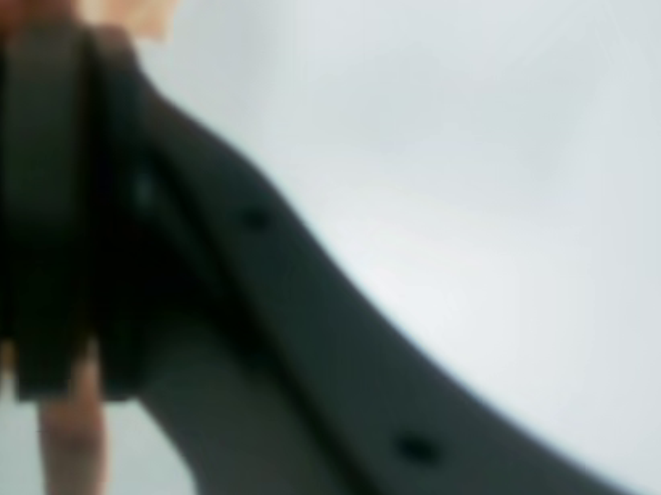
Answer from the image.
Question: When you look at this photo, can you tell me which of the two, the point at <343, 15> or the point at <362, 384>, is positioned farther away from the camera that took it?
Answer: Looks like the point at <343, 15>.

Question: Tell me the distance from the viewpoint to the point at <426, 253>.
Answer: Roughly 19.6 cm from the viewpoint.

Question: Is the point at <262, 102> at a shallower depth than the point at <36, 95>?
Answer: No

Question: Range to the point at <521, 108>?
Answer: Estimated at 20.1 cm.

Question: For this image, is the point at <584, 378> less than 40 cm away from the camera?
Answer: Yes

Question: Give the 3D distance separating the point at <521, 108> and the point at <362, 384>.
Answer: Roughly 14.5 cm in a straight line.

